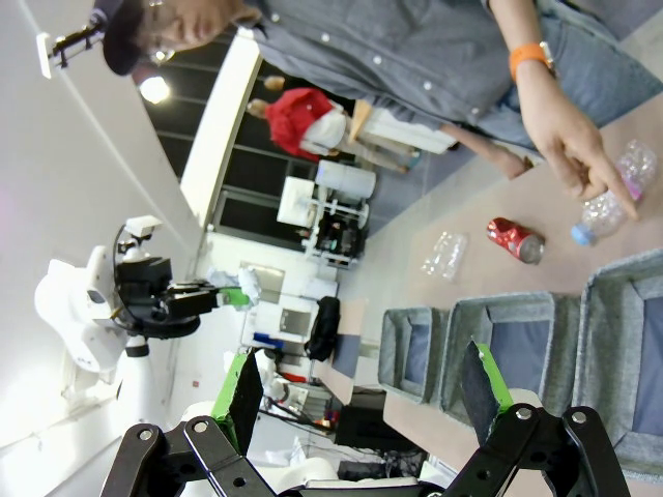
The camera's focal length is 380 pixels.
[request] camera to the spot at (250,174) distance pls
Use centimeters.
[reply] 620.4 centimeters
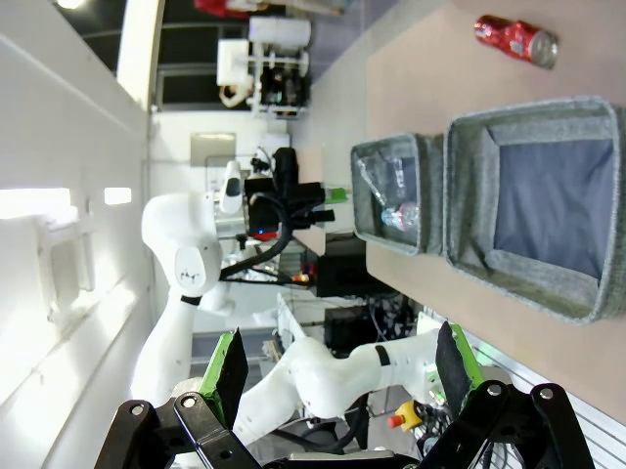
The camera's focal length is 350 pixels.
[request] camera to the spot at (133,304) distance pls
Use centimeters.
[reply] 410.0 centimeters
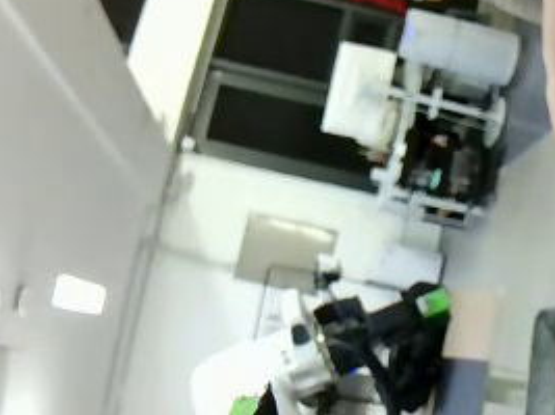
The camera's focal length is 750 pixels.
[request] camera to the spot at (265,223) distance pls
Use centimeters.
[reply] 597.0 centimeters
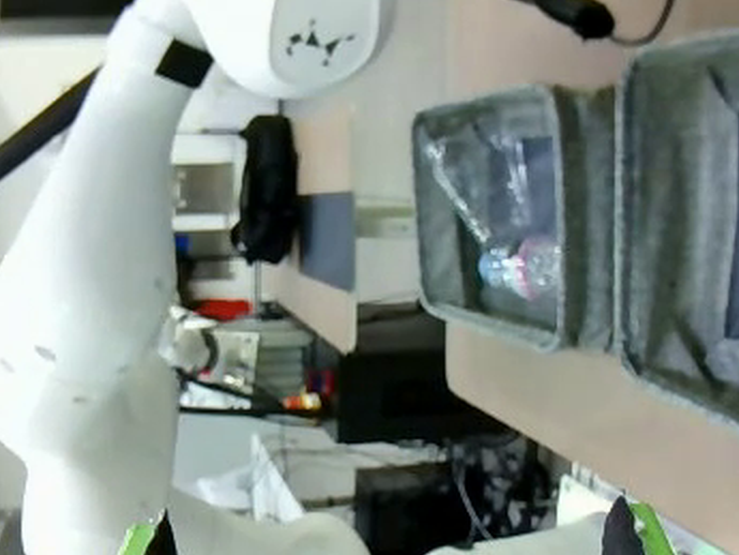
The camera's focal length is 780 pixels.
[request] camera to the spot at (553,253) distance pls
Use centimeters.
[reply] 65.9 centimeters
